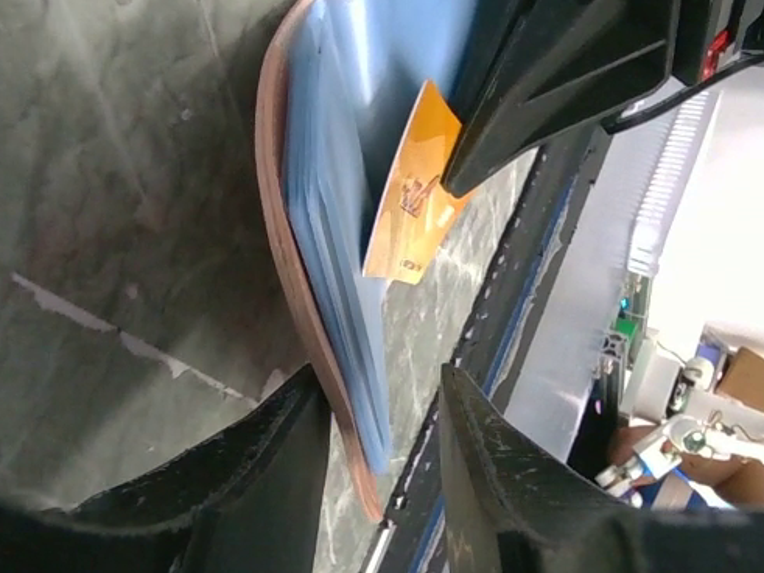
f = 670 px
Measured at the fingertips, my distance to the orange-gold credit card at [420, 209] is 0.08 metres.
